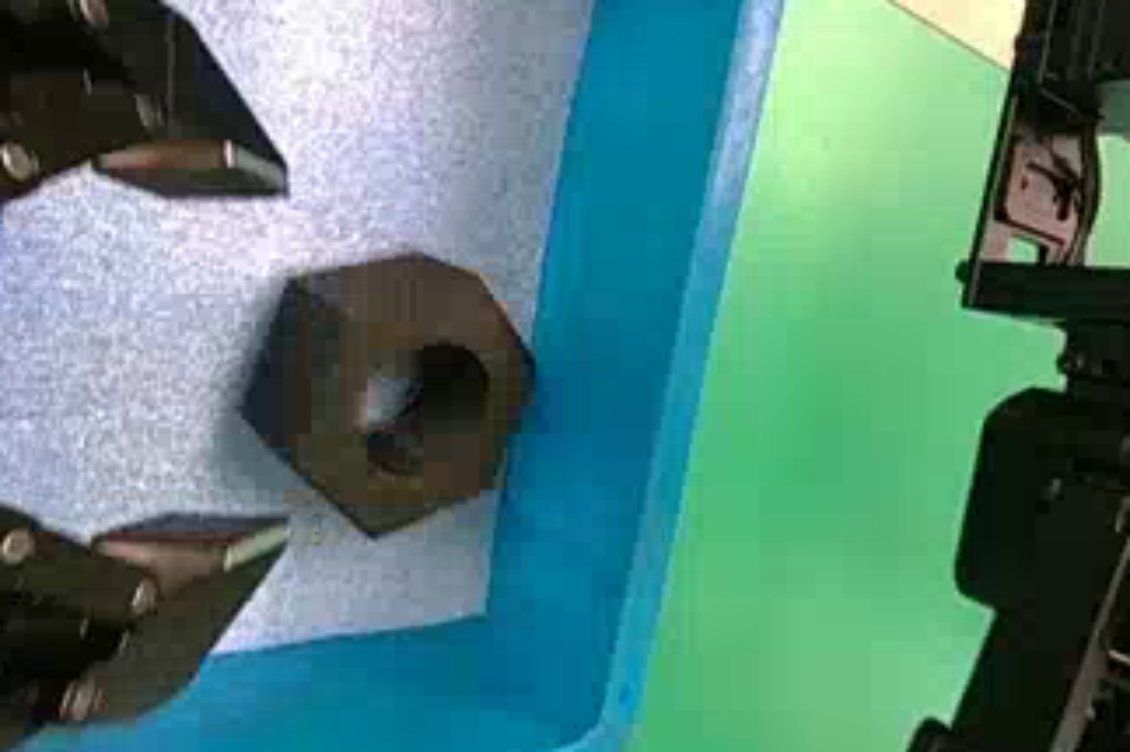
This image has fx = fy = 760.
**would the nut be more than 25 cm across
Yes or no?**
no

